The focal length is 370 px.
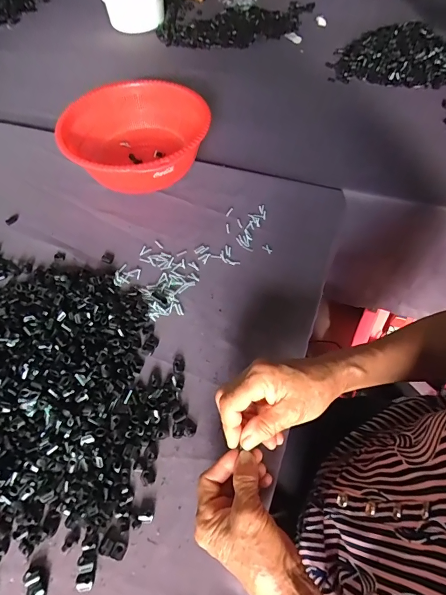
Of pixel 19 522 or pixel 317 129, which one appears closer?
pixel 19 522

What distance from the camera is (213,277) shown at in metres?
0.524

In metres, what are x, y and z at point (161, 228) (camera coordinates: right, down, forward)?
(-0.096, -0.108, 0.579)

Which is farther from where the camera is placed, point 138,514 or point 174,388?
point 174,388

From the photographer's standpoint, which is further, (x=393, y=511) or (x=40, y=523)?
(x=40, y=523)

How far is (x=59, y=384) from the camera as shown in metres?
0.415

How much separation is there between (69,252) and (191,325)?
0.739 feet

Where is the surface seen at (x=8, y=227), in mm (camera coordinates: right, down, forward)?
(-336, -110, 581)

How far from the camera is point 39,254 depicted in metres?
0.547

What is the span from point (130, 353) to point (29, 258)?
230mm

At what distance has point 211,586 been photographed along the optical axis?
0.332 m

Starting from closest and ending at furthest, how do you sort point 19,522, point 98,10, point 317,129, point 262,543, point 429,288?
point 262,543 < point 19,522 < point 429,288 < point 317,129 < point 98,10

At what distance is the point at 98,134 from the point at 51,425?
1.732ft

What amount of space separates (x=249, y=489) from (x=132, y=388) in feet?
0.605

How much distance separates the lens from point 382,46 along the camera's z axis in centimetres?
84.1

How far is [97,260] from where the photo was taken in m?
0.543

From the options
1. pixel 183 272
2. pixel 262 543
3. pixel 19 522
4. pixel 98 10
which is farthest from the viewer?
pixel 98 10

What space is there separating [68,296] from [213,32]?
2.739 ft

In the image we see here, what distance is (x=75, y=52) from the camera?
1034 mm

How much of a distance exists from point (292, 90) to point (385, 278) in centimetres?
49.6

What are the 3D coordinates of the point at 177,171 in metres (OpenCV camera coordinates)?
(-0.068, -0.190, 0.561)

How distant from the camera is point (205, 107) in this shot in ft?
2.024

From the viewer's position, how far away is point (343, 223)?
2.137 ft
